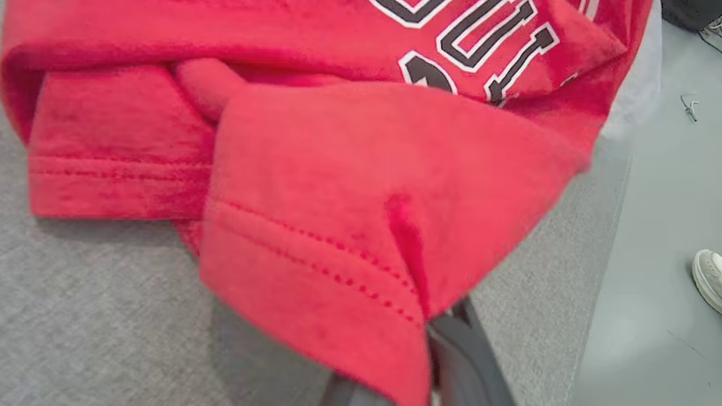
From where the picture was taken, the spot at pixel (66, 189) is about 136 mm away.
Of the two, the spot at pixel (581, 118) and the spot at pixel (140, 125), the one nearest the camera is the spot at pixel (140, 125).
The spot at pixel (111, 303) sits 131 mm from the camera.
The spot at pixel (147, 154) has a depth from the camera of 141 mm.
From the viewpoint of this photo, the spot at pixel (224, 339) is 137 mm away.
